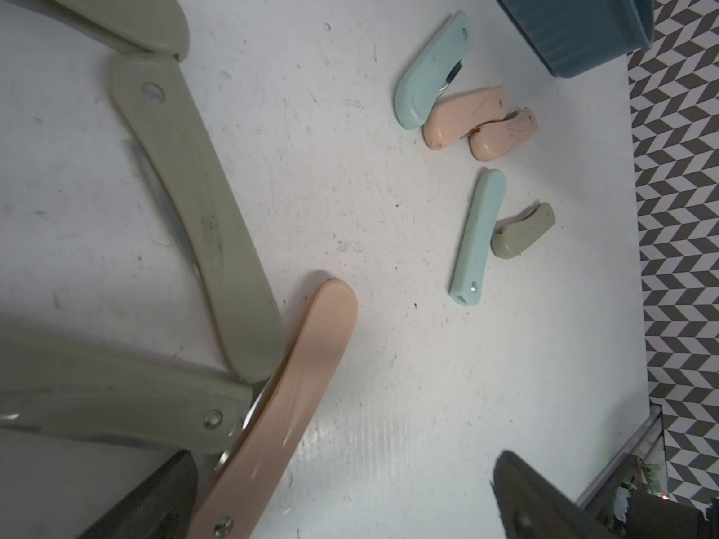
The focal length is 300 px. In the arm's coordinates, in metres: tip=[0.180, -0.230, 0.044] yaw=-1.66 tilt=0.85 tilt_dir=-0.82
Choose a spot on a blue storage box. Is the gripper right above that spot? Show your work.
Blue storage box: pixel (579, 34)
Going straight down, the gripper lands at: (297, 439)
Error right in the picture ≈ 0.251 m
Error up in the picture ≈ 0.273 m
Picture right, in the arm's axes = (cos(yaw), sin(yaw)) = (cos(-1.66), sin(-1.66)) = (-0.089, -0.996)
Picture up, in the arm's axes = (-sin(yaw), cos(yaw)) = (0.996, -0.089)
Move = error right · picture right + error up · picture up = 0.251 · (-0.089, -0.996) + 0.273 · (0.996, -0.089) = (0.250, -0.274) m
Target = tip + move = (0.180, -0.230) + (0.250, -0.274) = (0.430, -0.504) m
Length of the move = √(0.250² + (-0.274)²) = 0.371 m
Lined up (within 0.02 m)? 0.371 ≥ 0.02, so no
